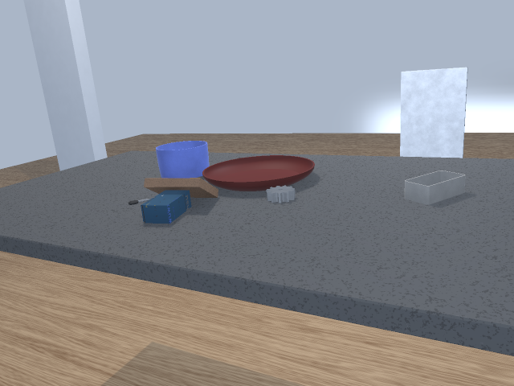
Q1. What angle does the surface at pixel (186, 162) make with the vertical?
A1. 2°

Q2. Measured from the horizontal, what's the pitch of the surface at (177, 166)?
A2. 87°

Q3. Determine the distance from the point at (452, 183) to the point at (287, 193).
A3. 27.3 cm

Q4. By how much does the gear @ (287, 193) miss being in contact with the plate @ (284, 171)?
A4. 1.0 cm

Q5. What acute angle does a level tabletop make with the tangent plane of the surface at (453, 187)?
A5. 90°

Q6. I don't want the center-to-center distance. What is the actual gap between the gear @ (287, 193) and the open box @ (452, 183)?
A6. 18.7 cm

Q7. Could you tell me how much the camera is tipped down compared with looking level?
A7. 16°

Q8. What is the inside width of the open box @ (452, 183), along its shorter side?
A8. 4.7 cm

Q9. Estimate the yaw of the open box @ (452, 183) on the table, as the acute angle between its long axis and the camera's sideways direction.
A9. 31°

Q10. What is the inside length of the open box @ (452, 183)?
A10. 9.3 cm

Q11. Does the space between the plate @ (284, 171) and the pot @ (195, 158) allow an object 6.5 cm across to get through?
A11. no

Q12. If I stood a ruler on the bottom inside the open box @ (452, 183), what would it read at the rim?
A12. 2.9 cm

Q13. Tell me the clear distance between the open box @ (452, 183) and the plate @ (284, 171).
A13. 19.7 cm

